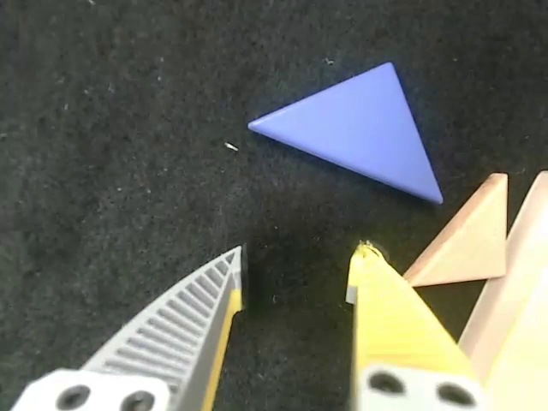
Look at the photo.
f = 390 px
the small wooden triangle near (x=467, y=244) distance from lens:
12.7 centimeters
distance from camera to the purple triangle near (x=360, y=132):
11.7 centimeters
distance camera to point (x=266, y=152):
12.5 centimeters
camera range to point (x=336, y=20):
12.1 centimeters
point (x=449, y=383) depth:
7.3 centimeters
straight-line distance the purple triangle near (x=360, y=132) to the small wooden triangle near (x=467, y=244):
5.2 centimeters
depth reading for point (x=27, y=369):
12.8 centimeters
